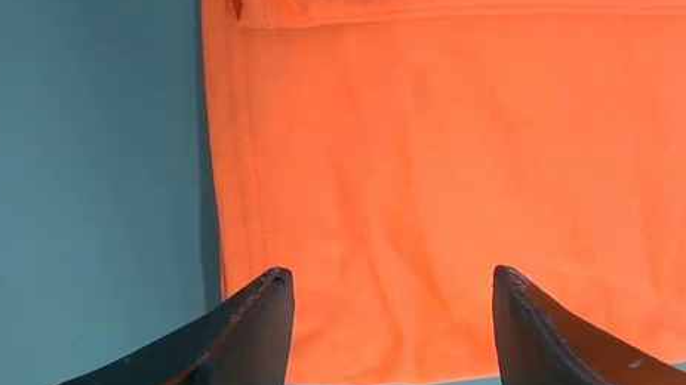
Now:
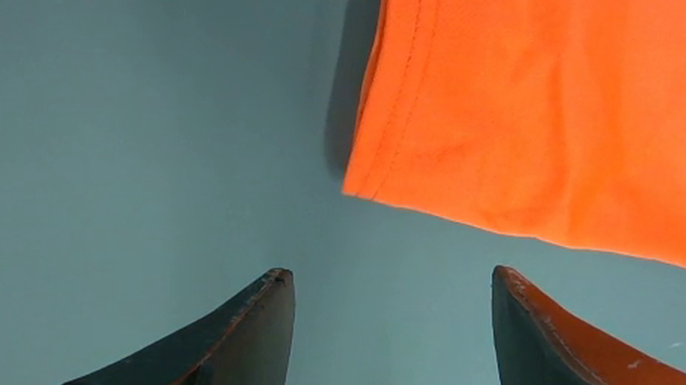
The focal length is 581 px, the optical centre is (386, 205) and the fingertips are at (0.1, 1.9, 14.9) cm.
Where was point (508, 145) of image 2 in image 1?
[350, 324]
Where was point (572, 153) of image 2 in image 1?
[403, 316]
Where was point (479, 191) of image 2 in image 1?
[337, 362]
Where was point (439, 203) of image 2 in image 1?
[309, 377]
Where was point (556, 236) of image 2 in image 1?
[410, 379]
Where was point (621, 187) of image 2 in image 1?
[453, 329]
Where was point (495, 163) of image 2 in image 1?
[344, 339]
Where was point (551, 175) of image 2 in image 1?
[391, 336]
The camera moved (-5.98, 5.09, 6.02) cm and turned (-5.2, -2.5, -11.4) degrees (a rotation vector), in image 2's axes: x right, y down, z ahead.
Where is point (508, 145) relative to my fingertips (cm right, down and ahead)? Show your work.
Same point in image 1: (350, 324)
Lens distortion: small
With the camera's turn undone = (350, 324) rotated by (5.2, 2.5, 11.4) degrees = (358, 263)
Shift in x = 358 - 508 = -150 px
Pixels from centre = 358 - 386 = -28 px
Depth = (focal length * move right - pixels from centre * move ahead) / shift = (581 * (-5.98) - (-28) * 6.02) / (-150) = (-3474.38 - (-168.56)) / (-150) = -3305.82 / (-150) = 22.0 cm
Right of the camera = (x - centre x) * depth / focal length = (508 - 386) * 22.0 / 581 = 4.6 cm
Down from the camera = (y - centre y) * depth / focal length = (145 - 205) * 22.0 / 581 = -2.3 cm
From the fingertips = (right, down, depth) - fingertips = (4.6, -2.3, 22.0) - (0.1, 1.9, 14.9) = (4.5, -4.2, 7.1) cm
Between the fingers? no
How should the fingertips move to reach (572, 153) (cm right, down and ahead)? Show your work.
Same point in image 1: (403, 316)
Lens distortion: small
With the camera's turn undone = (403, 316) rotated by (5.2, 2.5, 11.4) degrees = (411, 266)
Shift in x = 411 - 572 = -161 px
Pixels from centre = 411 - 386 = 25 px
Depth = (focal length * move right - pixels from centre * move ahead) / shift = (581 * (-5.98) - 25 * 6.02) / (-161) = (-3474.38 - 150.5) / (-161) = -3624.88 / (-161) = 22.5 cm
Right of the camera = (x - centre x) * depth / focal length = (572 - 386) * 22.5 / 581 = 7.2 cm
Down from the camera = (y - centre y) * depth / focal length = (153 - 205) * 22.5 / 581 = -2.0 cm
From the fingertips = (right, down, depth) - fingertips = (7.2, -2.0, 22.5) - (0.1, 1.9, 14.9) = (7.1, -3.9, 7.6) cm
Between the fingers? no
